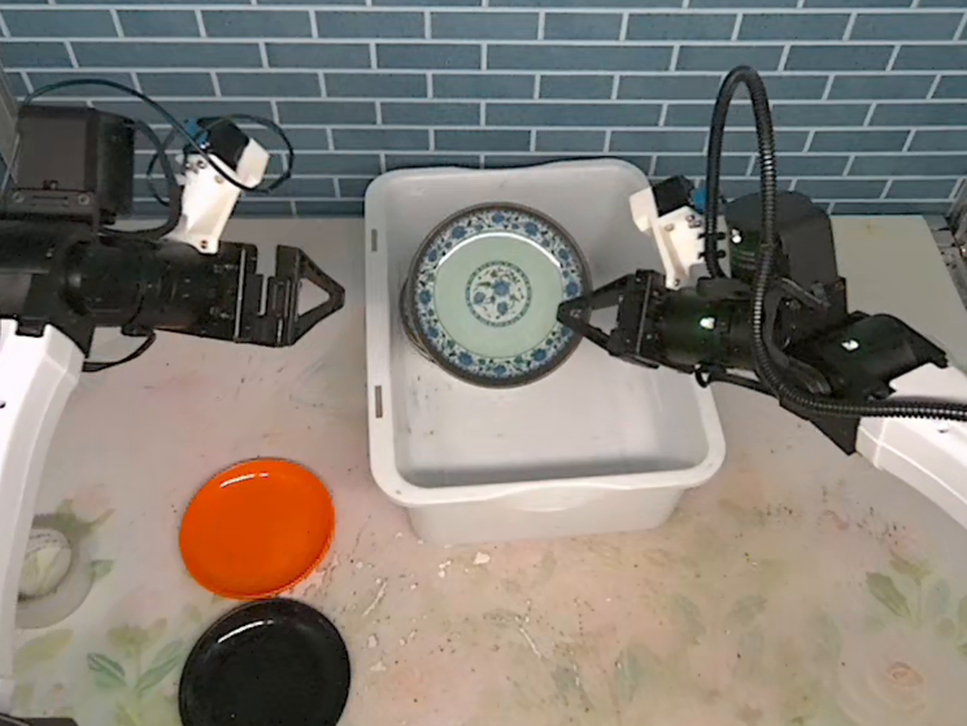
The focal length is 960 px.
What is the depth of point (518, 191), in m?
1.096
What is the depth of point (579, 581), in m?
0.931
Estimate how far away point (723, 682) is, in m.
0.871
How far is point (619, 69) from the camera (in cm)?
109.6
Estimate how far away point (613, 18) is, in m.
1.046
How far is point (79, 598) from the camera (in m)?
0.909
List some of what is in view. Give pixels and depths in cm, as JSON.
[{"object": "black plate", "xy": [266, 681], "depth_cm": 85.6}]
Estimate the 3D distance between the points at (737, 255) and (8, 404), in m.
0.444
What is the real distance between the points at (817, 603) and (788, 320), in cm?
42.1
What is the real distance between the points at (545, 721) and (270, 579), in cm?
28.8
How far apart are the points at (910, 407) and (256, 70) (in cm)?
81.3
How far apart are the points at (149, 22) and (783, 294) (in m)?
0.774
